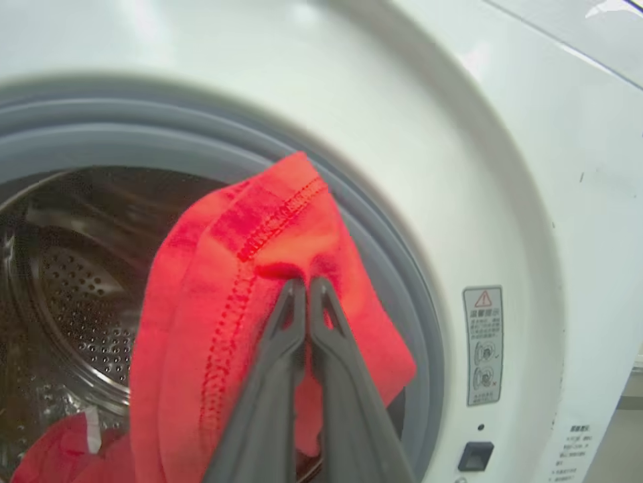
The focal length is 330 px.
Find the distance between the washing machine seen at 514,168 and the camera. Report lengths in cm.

About 16.0 centimetres.

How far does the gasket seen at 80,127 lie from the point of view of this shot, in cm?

About 12.0 centimetres.

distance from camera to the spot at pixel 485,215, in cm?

About 16.7 centimetres.

